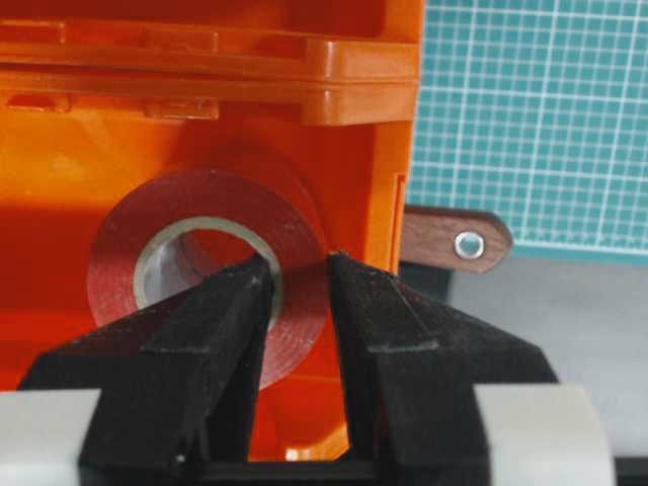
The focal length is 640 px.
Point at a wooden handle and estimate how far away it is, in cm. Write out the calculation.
Location: (456, 238)
Opposite edges: (453, 268), (459, 210)
Size in the image = √((459 − 453)² + (268 − 210)²) = 58 px
Physical size ≈ 2.4 cm
Depth = focal length × physical size / size in the image = 640 × 2.4 / 58 = 26.5 cm
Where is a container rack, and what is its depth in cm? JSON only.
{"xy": [234, 91], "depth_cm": 14.3}
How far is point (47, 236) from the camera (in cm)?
22.7
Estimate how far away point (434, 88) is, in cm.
42.0
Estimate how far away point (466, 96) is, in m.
0.42
